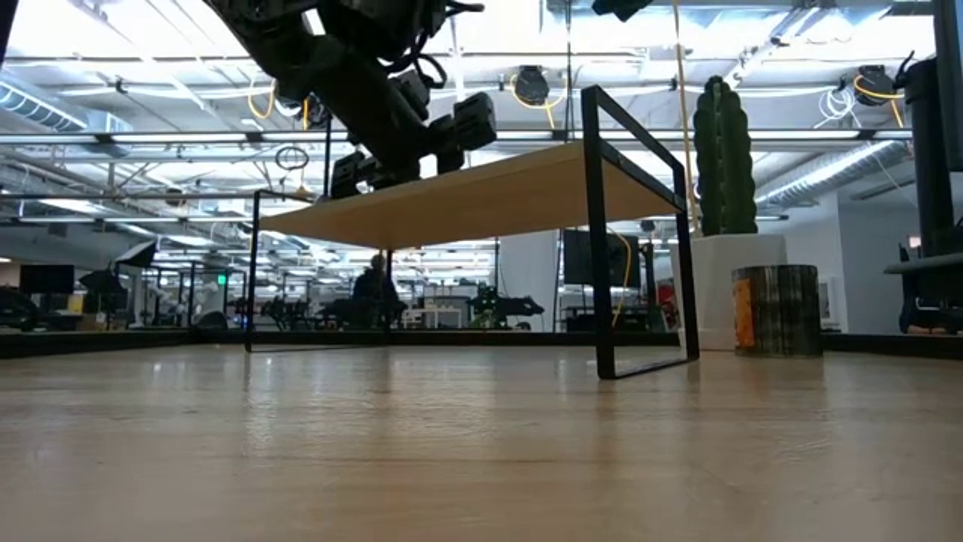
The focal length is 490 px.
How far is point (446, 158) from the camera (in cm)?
47.8
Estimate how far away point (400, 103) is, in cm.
43.3
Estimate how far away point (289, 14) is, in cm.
37.8
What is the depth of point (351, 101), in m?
0.403
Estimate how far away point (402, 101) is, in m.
0.435
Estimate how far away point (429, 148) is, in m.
0.470
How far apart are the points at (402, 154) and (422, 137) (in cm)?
2.4
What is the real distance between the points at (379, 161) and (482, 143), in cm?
10.2
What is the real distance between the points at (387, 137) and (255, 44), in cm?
12.2
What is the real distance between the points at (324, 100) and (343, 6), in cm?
7.6
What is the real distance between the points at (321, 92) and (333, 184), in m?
0.119
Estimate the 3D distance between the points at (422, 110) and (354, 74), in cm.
9.2
